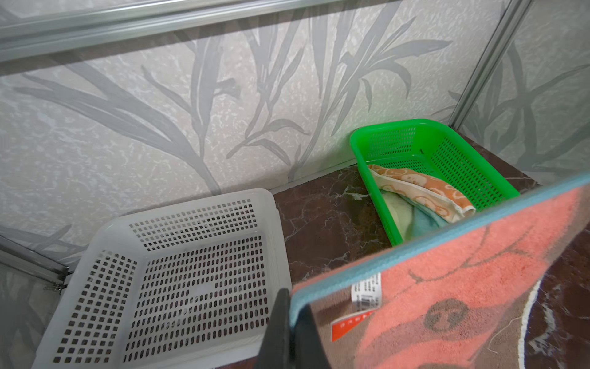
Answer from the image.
| the spot at pixel (x=269, y=168) depth from viewpoint | 55.2 cm |
| the spot at pixel (x=291, y=198) depth from viewpoint | 55.1 cm |
| the spot at pixel (x=241, y=316) depth from viewpoint | 38.3 cm |
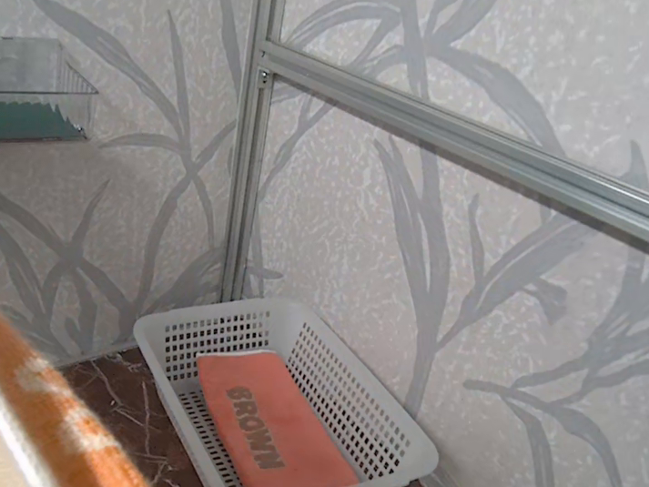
| the spot at pixel (x=329, y=255) depth from viewpoint | 92.8 cm |
| the spot at pixel (x=311, y=31) depth from viewpoint | 89.9 cm |
| the spot at pixel (x=466, y=448) depth from viewpoint | 79.4 cm |
